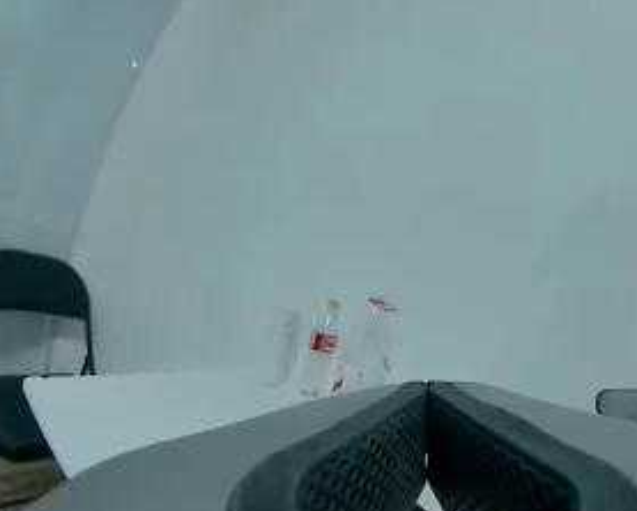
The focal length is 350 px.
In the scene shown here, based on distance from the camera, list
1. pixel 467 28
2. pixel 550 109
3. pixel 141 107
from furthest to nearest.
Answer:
pixel 141 107
pixel 467 28
pixel 550 109

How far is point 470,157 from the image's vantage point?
77.1cm

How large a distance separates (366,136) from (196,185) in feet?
2.370

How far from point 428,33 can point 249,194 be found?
2.543 feet

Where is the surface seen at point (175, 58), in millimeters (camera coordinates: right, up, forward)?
(-640, 794, 1350)

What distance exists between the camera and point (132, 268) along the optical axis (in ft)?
4.892

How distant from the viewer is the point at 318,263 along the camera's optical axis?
97.1 cm

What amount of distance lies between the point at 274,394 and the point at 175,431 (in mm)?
285

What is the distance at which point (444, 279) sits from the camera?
2.515 feet

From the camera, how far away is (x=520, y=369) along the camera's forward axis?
640 mm

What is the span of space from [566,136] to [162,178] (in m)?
1.510

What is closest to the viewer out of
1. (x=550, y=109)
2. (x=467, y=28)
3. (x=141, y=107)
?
(x=550, y=109)

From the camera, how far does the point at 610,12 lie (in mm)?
583

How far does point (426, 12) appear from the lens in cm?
91.3

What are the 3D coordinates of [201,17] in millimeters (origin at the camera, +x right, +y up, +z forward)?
(-569, 1003, 1346)

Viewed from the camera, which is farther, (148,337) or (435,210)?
(148,337)

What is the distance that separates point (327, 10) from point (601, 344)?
1.412 meters

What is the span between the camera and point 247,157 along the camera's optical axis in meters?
1.212

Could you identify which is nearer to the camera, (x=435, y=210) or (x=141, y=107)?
(x=435, y=210)

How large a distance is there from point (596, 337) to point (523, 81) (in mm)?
660

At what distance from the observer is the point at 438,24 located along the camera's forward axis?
883 mm

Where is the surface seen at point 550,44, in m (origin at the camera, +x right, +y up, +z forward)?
(0.593, 0.568, 0.678)

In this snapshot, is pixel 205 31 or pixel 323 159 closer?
pixel 323 159
